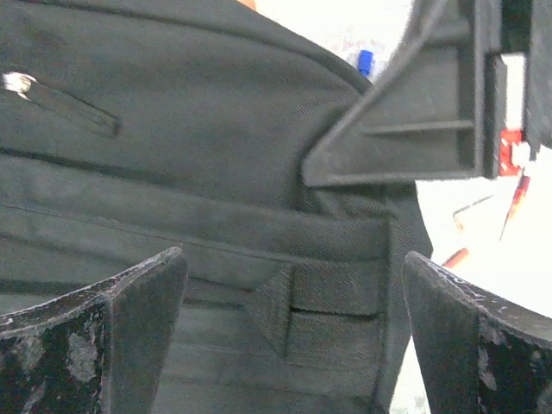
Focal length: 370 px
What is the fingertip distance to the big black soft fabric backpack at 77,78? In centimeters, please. 18.2 centimeters
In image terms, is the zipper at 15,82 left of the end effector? yes
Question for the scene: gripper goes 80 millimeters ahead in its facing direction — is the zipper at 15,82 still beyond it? yes
